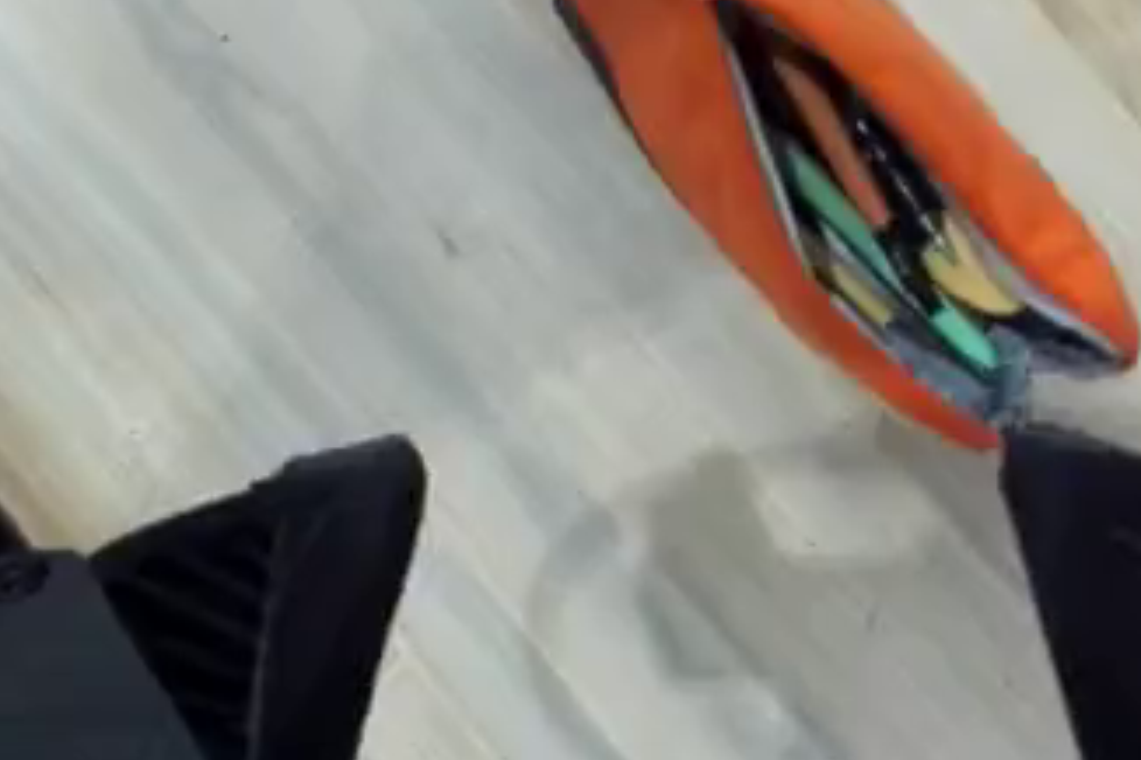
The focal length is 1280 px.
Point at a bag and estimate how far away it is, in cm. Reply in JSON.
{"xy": [834, 152], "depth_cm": 40.7}
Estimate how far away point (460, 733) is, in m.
0.469
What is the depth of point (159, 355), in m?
0.476
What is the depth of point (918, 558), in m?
0.450
